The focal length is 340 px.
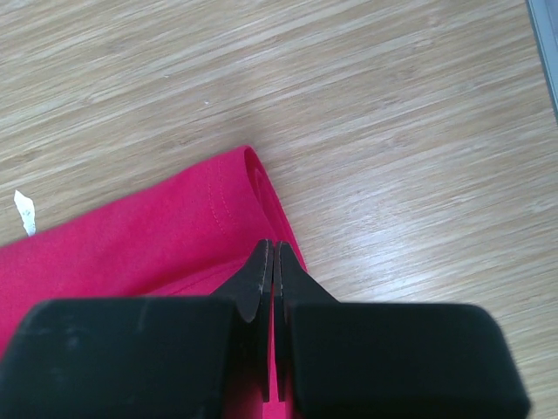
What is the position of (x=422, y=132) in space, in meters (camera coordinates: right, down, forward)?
(0.077, -0.042, 0.185)

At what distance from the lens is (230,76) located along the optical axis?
0.186 metres

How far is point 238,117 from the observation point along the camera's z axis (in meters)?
0.188

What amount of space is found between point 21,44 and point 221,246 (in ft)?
0.522

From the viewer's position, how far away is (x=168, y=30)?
0.185 metres

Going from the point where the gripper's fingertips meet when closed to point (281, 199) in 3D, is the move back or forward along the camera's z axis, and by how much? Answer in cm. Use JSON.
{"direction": "forward", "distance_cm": 4.2}

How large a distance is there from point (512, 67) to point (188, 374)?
0.220 metres

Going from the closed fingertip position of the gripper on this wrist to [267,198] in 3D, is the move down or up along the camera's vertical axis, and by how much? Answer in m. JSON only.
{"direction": "up", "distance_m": 0.024}

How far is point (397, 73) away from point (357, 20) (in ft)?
0.117

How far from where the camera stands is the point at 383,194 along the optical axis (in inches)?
7.44

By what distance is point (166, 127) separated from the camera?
19.0cm

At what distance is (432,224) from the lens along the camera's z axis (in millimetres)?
189

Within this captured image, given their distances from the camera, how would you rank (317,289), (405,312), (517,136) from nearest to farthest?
1. (405,312)
2. (317,289)
3. (517,136)

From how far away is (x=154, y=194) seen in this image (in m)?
0.183

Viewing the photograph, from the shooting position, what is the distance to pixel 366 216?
19.0 centimetres

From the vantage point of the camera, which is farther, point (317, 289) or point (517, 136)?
point (517, 136)

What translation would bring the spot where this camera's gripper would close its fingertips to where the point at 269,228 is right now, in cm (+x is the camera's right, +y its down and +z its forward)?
(-0.3, -0.8, 2.9)

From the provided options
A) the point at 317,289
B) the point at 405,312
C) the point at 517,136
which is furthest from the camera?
the point at 517,136

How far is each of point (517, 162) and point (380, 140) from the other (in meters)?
0.076

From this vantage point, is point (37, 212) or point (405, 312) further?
point (37, 212)

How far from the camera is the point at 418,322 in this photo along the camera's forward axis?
1.30 inches

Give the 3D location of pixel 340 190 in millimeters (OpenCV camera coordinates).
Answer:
(33, -10, 190)

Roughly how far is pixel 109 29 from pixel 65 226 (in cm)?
11.2

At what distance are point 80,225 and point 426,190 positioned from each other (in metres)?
0.192

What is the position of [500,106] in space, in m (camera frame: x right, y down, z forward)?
(0.119, -0.056, 0.183)

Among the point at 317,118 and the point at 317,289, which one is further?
the point at 317,118

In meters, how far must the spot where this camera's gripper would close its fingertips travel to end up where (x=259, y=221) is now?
0.031
